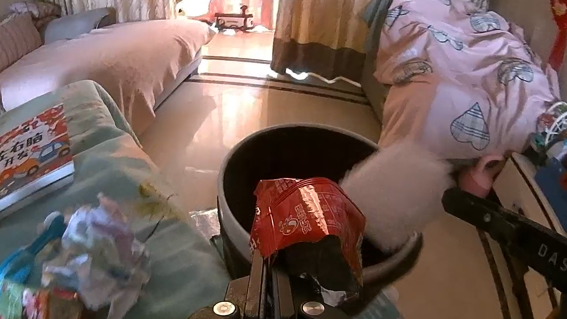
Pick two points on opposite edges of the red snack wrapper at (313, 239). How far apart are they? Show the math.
Physical size ≈ 4.8 cm
Edges: (250, 236), (361, 242)
Size in pixels = √((361 - 250)² + (242 - 236)²) = 111 px
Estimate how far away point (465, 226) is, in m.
0.90
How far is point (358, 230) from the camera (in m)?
0.11
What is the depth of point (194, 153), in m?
1.07
